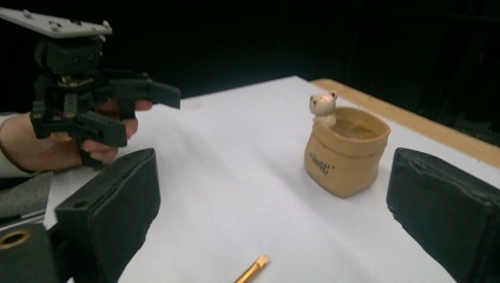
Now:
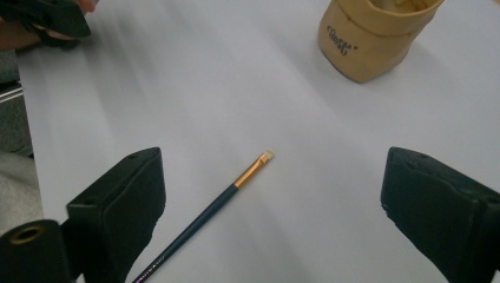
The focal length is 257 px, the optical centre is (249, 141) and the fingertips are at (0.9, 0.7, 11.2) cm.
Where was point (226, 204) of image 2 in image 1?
out of view
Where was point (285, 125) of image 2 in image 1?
[281, 232]
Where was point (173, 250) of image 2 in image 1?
out of view
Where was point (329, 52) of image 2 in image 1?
[314, 173]
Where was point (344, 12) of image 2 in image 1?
[320, 142]
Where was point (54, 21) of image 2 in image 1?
[104, 136]
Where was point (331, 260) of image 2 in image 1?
out of view
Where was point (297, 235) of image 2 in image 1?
out of view
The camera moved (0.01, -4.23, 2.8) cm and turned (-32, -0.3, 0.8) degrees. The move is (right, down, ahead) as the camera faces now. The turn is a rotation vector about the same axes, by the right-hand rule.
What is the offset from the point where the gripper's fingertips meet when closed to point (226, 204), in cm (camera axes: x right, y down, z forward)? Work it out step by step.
In image 1: out of view, so can't triangulate
Estimated depth ≈ 20.0 cm
Right of the camera = (x - centre x) × depth / focal length = (226 - 249) × 20.0 / 257 = -1.8 cm
Down from the camera = (y - centre y) × depth / focal length = (204 - 141) × 20.0 / 257 = 4.9 cm
From the fingertips = (right, down, depth) - fingertips = (-1.8, 4.9, 20.0) - (0.9, 0.7, 11.2) = (-2.7, 4.2, 8.8) cm
Between the fingers? no
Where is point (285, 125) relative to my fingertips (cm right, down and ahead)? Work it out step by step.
In image 1: (281, 232)
Lens distortion: small
Without the rotation = (281, 232) rotated by (32, 0.3, -0.8) degrees = (282, 84)
Disparity in y = 84 - 125 = -41 px
Pixels from centre = 84 - 141 = -57 px
Depth = (focal length × move down - pixels from centre × move ahead) / disparity = (257 × (-4.23) - (-57) × 2.8) / (-41) = (-1087.11 - (-159.6)) / (-41) = -927.51 / (-41) = 22.6 cm
Right of the camera = (x - centre x) × depth / focal length = (285 - 249) × 22.6 / 257 = 3.2 cm
Down from the camera = (y - centre y) × depth / focal length = (125 - 141) × 22.6 / 257 = -1.4 cm
From the fingertips = (right, down, depth) - fingertips = (3.2, -1.4, 22.6) - (0.9, 0.7, 11.2) = (2.3, -2.1, 11.4) cm
Between the fingers? no
